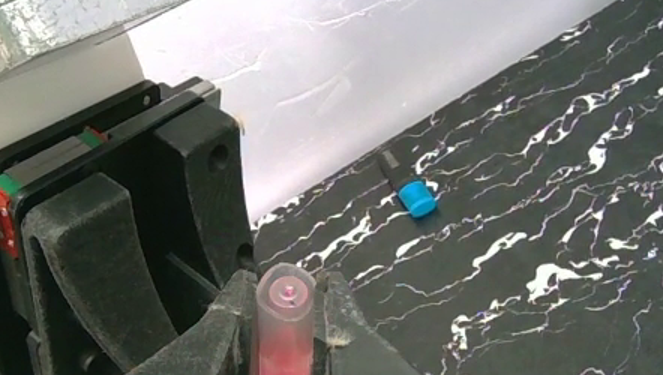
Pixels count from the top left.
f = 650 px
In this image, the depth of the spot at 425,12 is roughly 69 centimetres.
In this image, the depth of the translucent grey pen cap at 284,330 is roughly 13 centimetres.
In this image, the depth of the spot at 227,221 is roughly 18 centimetres.
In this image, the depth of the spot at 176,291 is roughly 18 centimetres.
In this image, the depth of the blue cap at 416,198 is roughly 61 centimetres.
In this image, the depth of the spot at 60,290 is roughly 15 centimetres.
